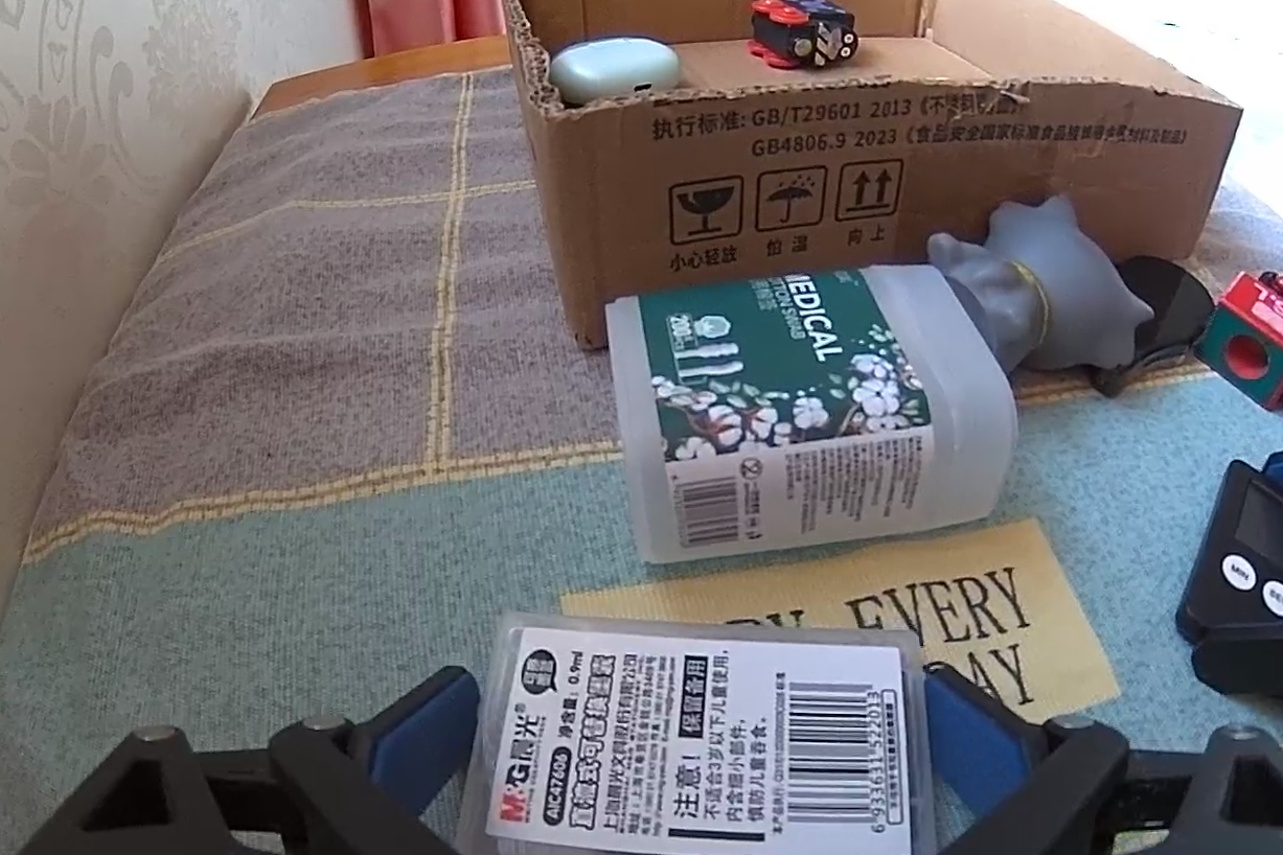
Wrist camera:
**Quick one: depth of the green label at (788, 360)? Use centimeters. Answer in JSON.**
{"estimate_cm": 16.3}

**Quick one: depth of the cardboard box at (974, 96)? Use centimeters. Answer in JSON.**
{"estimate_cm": 19.1}

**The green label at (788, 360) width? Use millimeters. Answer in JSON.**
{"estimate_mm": 55}

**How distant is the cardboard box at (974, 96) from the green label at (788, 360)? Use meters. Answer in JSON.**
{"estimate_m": 0.107}

